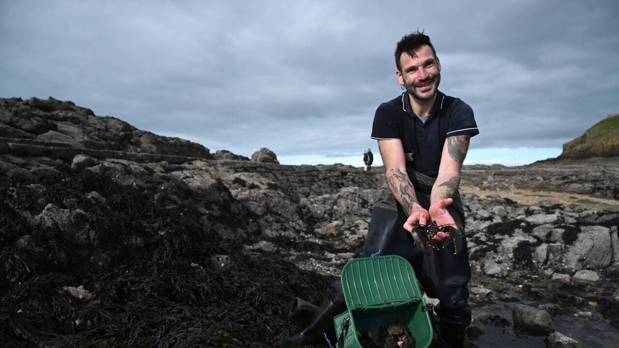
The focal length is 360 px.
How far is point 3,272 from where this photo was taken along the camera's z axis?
387 cm

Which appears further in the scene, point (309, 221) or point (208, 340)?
point (309, 221)

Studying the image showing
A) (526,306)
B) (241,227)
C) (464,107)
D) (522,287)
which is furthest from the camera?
(241,227)

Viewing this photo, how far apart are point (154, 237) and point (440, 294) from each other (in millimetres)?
4205

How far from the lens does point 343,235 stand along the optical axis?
29.2 ft

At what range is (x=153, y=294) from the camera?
4.01 meters

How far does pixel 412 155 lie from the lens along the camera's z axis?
280cm

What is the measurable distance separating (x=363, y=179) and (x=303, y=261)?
11698 millimetres

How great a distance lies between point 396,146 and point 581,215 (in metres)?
8.40

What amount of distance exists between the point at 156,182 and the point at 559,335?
7.23 m

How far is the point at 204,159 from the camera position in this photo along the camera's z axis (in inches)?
463

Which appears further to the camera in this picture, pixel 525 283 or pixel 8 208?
pixel 525 283

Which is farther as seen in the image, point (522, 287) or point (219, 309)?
point (522, 287)

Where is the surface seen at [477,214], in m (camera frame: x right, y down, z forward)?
(4.59, 1.09, 9.88)

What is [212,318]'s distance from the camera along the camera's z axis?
3701 mm

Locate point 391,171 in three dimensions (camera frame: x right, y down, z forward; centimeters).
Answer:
(61, -2, 270)

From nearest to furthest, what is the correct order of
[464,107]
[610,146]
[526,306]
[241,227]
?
[464,107] → [526,306] → [241,227] → [610,146]

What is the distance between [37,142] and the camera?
780 cm

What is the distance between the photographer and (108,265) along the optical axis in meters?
4.62

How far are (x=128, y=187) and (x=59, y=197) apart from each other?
2025mm

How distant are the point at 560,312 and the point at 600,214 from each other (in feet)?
16.4

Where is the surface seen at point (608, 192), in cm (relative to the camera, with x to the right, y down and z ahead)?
(1121, 69, 1355)

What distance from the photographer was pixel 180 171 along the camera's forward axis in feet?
31.9
